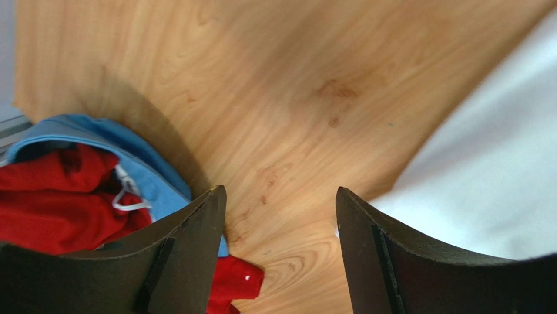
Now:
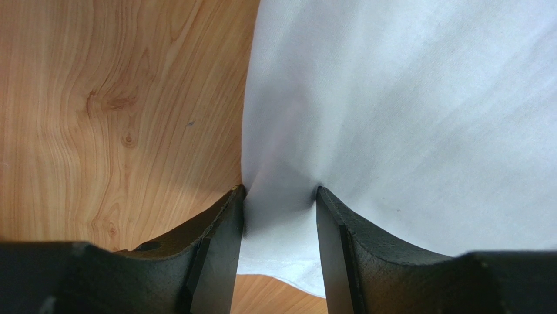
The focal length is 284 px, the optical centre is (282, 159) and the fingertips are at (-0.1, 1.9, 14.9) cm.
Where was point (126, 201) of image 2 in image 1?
[300, 164]
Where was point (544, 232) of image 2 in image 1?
out of view
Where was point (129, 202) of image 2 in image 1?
[301, 165]
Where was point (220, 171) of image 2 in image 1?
[387, 169]
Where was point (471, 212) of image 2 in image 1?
out of view
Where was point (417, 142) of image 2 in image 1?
out of view
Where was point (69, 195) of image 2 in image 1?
[261, 145]
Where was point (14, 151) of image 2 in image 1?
[249, 101]
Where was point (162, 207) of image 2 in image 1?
[323, 178]
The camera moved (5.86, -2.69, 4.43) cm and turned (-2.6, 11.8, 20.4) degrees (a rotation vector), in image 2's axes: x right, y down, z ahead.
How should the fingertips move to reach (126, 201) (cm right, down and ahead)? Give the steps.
In image 1: (300, 164)
Lens distortion: small
With the camera's turn undone = (300, 164) rotated by (2.6, -11.8, -20.4) degrees = (241, 155)
Parallax in x = 241 - 126 = 115 px
Pixels from centre = 241 - 282 = -41 px
Depth = (focal length × move right - pixels from centre × move ahead) / parallax = (284 × 5.86 - (-41) × 4.43) / 115 = (1664.24 - (-181.63)) / 115 = 1845.87 / 115 = 16.1 cm
Right of the camera = (x - centre x) × depth / focal length = (126 - 282) × 16.1 / 284 = -8.8 cm
Down from the camera = (y - centre y) × depth / focal length = (201 - 159) × 16.1 / 284 = 2.4 cm
Offset = (right, down, depth) - fingertips = (-8.8, 2.4, 16.1) - (-0.1, 1.9, 14.9) = (-8.7, 0.5, 1.2) cm
Would closing now pinch that exact spot? no
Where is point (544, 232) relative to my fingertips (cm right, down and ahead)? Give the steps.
In image 1: out of view, so can't triangulate
Estimated depth ≈ 16.5 cm
Right of the camera ≈ 15.4 cm
Down from the camera ≈ 4.3 cm
Offset = (right, down, depth) - fingertips = (15.4, 4.3, 16.5) - (-0.1, 1.9, 14.9) = (15.5, 2.4, 1.6) cm
Would closing now pinch that exact spot? no
